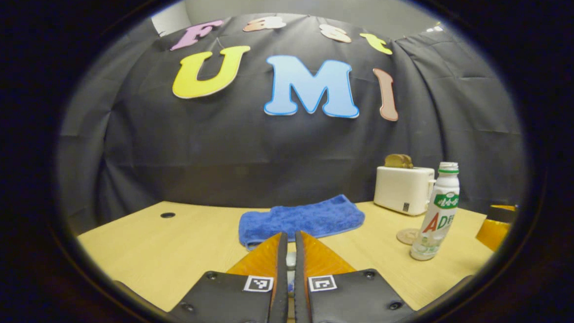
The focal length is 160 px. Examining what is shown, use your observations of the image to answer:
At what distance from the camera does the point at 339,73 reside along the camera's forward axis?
0.56m

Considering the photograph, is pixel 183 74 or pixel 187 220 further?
pixel 183 74

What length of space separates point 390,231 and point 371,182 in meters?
0.31

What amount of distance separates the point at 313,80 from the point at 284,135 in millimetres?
290

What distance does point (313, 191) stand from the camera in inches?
22.65

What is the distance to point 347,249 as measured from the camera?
27.8cm

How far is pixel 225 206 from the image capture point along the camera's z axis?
0.57 m

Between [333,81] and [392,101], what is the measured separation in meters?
0.34

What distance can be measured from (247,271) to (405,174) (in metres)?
0.53

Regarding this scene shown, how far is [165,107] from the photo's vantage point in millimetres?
489

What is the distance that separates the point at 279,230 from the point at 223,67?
0.72 metres

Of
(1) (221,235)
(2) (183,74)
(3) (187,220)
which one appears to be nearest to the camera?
(1) (221,235)

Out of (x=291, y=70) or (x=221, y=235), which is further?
(x=291, y=70)

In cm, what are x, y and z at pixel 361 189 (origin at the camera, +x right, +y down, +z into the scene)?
(31.3, 13.0, 59.1)

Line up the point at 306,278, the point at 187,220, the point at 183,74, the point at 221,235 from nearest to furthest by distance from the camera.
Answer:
the point at 306,278 → the point at 221,235 → the point at 187,220 → the point at 183,74

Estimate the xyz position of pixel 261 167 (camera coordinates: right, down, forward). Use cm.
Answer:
(-9.1, 2.6, 55.5)

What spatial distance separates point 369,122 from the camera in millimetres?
579

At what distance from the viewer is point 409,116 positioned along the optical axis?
0.60m

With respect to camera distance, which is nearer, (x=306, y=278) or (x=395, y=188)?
(x=306, y=278)

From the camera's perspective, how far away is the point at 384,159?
593 mm

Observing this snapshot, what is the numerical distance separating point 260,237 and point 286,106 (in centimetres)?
49.2

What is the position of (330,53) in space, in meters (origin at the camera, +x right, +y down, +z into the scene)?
(0.207, -0.597, 0.561)

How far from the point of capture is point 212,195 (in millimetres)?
555
